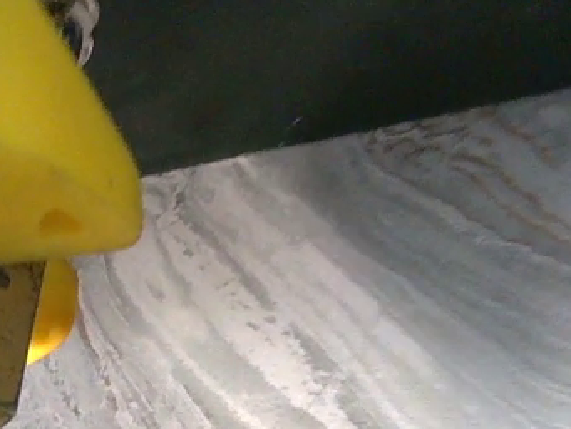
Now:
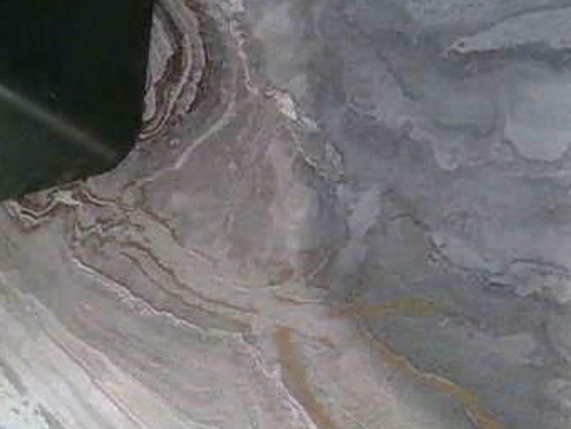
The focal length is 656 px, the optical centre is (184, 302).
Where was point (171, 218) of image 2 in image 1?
[539, 135]
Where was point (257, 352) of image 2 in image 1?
out of view
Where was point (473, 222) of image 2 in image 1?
out of view
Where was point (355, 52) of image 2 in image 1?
out of view
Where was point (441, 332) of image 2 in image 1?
out of view
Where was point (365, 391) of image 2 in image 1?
out of view
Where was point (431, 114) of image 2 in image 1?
out of view
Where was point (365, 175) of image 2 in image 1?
out of view
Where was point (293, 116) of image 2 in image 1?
out of view
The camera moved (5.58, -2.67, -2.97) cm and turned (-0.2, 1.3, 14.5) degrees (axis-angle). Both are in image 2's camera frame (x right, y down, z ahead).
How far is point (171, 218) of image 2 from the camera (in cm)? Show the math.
Same point in image 1: (539, 135)
Lens distortion: small
Without the rotation = (539, 135) rotated by (0.2, -1.3, -14.5) degrees = (468, 54)
Shift in x = 468 - 171 = 297 px
Pixels from centre = 468 - 184 = 284 px
Depth = (focal length × move right - pixels from centre × move ahead) / shift = (656 × 5.58 - 284 × (-2.97)) / 297 = (3660.48 - (-843.48)) / 297 = 4503.96 / 297 = 15.2 cm
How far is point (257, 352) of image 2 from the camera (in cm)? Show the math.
Same point in image 1: out of view, so can't triangulate
Depth by eye ≈ 12.9 cm
